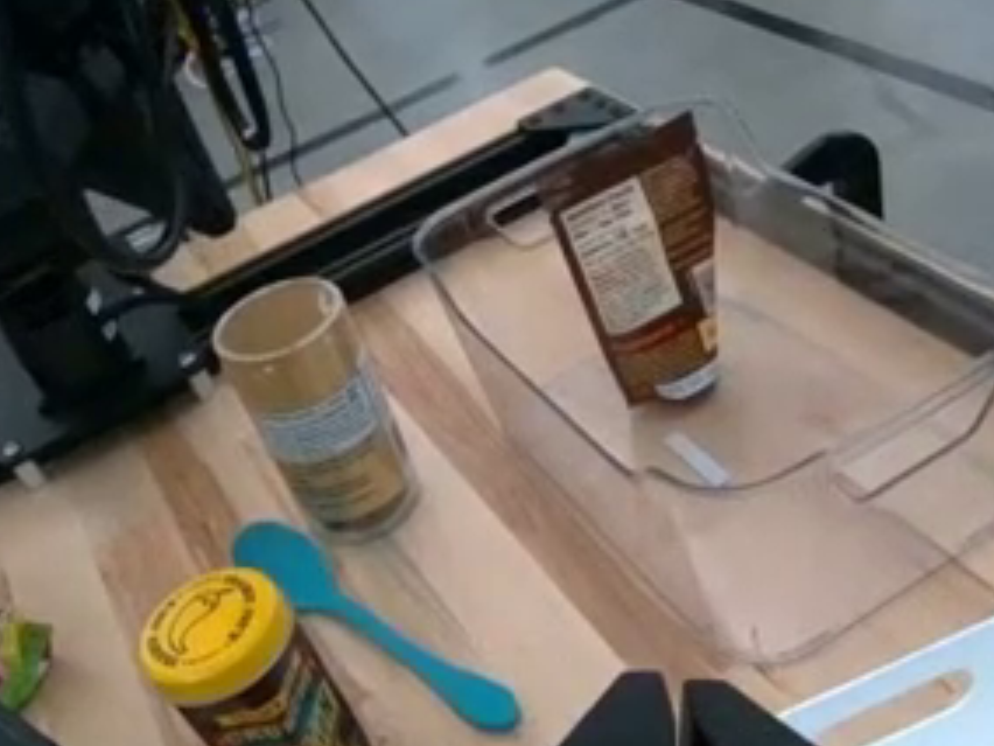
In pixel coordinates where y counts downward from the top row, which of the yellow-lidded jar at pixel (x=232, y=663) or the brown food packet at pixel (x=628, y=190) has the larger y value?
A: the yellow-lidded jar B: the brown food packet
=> A
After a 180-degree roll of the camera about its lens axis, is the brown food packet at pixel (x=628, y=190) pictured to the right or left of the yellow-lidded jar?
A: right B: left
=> B
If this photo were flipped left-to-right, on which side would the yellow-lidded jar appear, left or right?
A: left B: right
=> B
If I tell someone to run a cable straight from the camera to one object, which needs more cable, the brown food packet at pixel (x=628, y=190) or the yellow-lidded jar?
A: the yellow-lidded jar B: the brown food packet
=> B
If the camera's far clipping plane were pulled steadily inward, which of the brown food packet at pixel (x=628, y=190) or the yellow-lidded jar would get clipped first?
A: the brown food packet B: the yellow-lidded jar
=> A
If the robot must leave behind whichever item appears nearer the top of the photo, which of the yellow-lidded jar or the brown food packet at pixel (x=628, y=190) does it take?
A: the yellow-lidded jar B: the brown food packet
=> A
